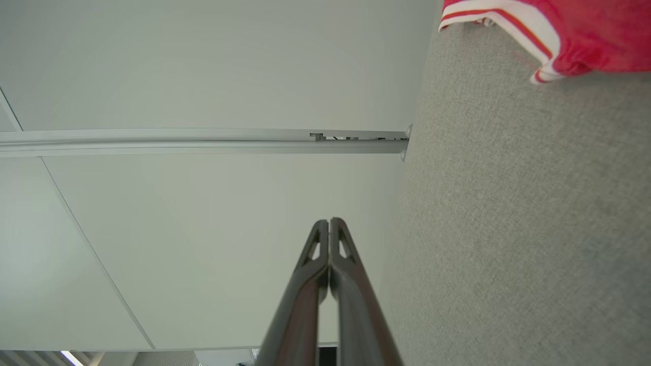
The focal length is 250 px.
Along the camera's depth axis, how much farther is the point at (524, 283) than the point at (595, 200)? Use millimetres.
The depth gap between the point at (595, 200) and the farther point at (524, 283) is 42 millimeters.
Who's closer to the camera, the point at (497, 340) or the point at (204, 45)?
The point at (497, 340) and the point at (204, 45) differ in depth, and the closer of them is the point at (497, 340).
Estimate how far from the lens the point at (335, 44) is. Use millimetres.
The depth of the point at (335, 44) is 486 millimeters.
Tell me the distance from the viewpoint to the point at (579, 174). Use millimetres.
In this image, the depth of the point at (579, 174) is roughly 125 millimeters.
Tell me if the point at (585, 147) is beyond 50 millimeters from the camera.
Yes
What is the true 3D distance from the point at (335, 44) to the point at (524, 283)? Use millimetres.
The distance from the point at (335, 44) to the point at (524, 283) is 480 millimeters.
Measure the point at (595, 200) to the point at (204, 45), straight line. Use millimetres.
Taking depth into account, the point at (595, 200) and the point at (204, 45) are 590 millimeters apart.
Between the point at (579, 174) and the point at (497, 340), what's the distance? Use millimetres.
As the crow flies, the point at (579, 174) to the point at (497, 340) is 134 millimeters.
